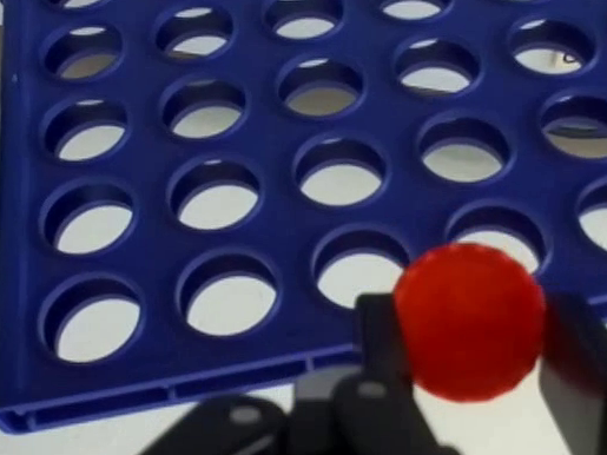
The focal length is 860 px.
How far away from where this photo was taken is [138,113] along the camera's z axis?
0.804 ft

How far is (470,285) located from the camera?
16.0 centimetres

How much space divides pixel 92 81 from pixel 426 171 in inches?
3.94

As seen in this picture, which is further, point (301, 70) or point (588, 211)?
point (301, 70)

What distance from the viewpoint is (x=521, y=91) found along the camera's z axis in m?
0.243

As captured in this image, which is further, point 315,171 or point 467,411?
point 467,411

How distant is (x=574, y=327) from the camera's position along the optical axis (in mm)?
149

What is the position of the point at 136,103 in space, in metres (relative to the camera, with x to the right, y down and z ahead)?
(-0.047, -0.035, 0.247)

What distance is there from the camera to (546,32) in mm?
262

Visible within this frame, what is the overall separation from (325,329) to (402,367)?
70 millimetres

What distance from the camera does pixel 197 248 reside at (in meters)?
0.219

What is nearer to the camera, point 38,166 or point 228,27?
point 38,166

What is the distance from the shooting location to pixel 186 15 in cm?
27.2

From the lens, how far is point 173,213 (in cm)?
22.6

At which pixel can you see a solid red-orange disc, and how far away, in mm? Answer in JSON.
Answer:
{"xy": [470, 322], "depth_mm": 159}

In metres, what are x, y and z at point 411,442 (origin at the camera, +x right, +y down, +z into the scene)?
(0.013, 0.027, 0.106)

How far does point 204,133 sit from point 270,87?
0.076ft

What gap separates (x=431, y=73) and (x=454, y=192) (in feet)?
0.196
